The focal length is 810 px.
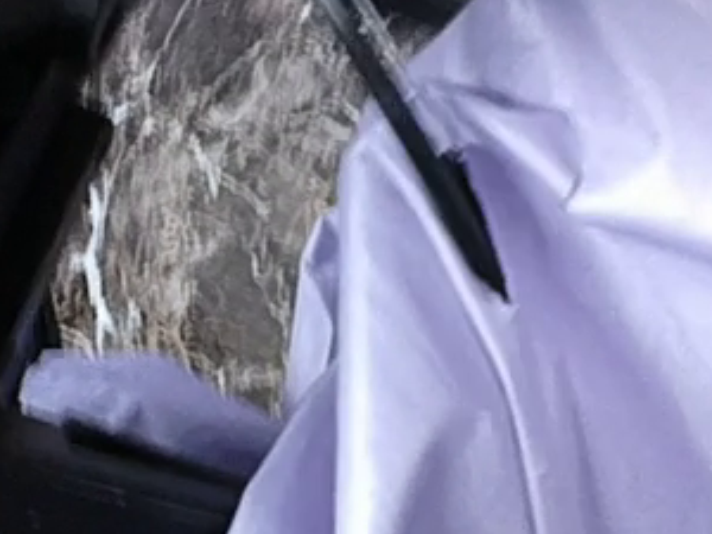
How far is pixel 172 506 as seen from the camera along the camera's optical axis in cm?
8.8

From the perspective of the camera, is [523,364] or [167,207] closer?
[523,364]

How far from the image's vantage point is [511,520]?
89mm

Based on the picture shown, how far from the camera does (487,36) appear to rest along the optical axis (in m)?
0.10

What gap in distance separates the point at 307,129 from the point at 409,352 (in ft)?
0.90

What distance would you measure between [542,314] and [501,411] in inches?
0.51

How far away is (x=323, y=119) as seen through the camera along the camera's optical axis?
0.35 meters

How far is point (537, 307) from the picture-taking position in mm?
93

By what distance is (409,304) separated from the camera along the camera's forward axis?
8.9cm

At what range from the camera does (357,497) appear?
0.267 ft

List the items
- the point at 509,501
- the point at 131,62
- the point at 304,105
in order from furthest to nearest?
the point at 131,62 → the point at 304,105 → the point at 509,501

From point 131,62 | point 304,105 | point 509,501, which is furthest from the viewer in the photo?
point 131,62

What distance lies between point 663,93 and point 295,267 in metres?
0.24

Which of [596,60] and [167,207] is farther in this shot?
[167,207]

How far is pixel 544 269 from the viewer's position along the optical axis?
0.09m

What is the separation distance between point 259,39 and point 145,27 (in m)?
0.11

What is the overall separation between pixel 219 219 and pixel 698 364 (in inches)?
11.22

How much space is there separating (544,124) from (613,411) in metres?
0.04

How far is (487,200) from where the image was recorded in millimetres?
95

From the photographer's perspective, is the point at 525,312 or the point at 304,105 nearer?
the point at 525,312

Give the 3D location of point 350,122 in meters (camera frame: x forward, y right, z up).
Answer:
(0.339, -0.002, 0.061)

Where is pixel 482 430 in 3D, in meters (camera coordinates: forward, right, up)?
(0.087, 0.014, -0.018)

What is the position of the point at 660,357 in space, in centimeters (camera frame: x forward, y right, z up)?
(9.5, 3.8, -1.1)
